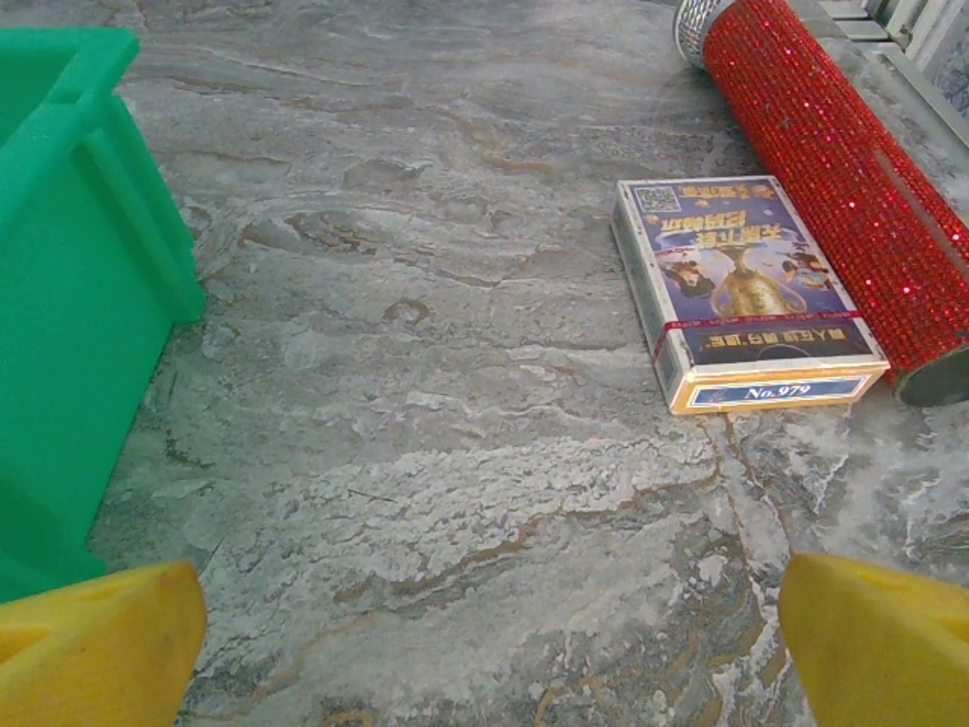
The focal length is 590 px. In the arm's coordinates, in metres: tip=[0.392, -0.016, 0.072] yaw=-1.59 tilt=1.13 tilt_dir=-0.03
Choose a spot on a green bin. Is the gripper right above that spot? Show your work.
Green bin: pixel (99, 280)
Spot straight below the gripper: (492, 668)
Offset right in the picture ≈ -0.098 m
Offset up in the picture ≈ 0.079 m
Picture right, in the arm's axes = (cos(yaw), sin(yaw)) = (cos(-1.59), sin(-1.59)) = (-0.019, -1.000)
Picture up, in the arm's axes = (-sin(yaw), cos(yaw)) = (1.000, -0.019)
Move = offset right · picture right + offset up · picture up = -0.098 · (-0.019, -1.000) + 0.079 · (1.000, -0.019) = (0.081, 0.096) m
Target = tip + move = (0.392, -0.016) + (0.081, 0.096) = (0.473, 0.080) m
Distance to move = √(0.081² + 0.096²) = 0.126 m
Lined up (within 0.02 m)? 0.126 ≥ 0.02, so no
